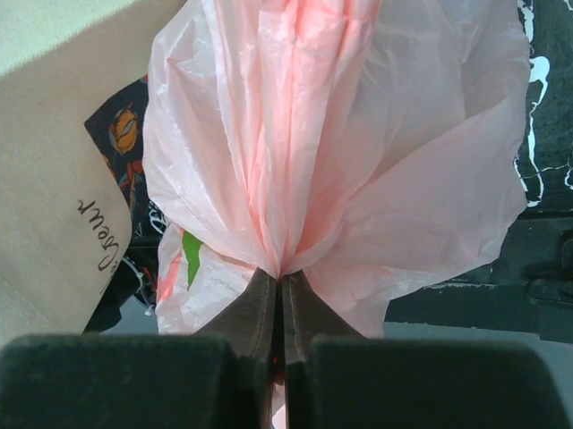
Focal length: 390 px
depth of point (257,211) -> roughly 11.7 cm
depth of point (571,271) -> roughly 28.7 cm
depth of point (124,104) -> roughly 22.0 cm
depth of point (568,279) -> roughly 29.1 cm
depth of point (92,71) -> roughly 18.8 cm
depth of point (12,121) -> roughly 15.9 cm
